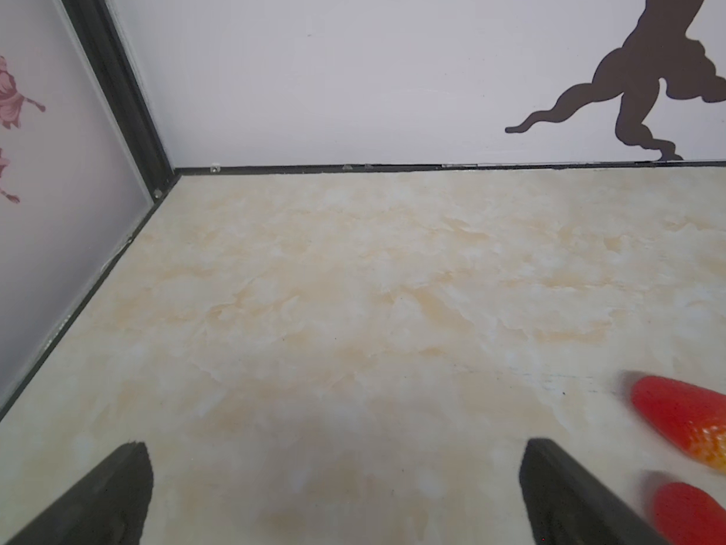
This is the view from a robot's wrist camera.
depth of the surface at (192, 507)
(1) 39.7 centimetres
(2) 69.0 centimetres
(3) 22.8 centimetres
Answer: 3
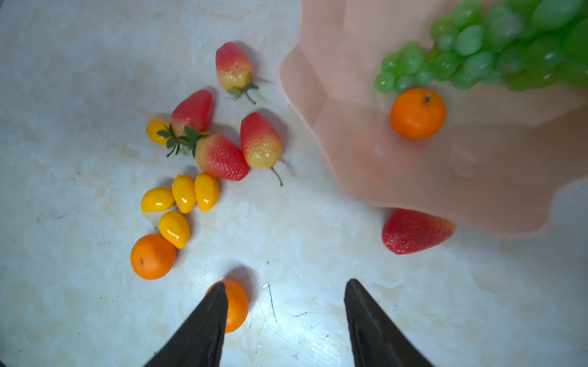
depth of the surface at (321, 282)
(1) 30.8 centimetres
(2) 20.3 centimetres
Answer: 2
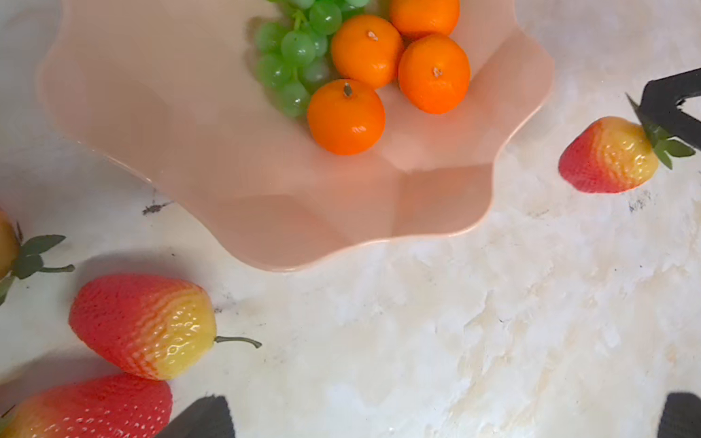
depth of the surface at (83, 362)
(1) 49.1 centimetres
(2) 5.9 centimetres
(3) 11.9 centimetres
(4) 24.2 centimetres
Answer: 4
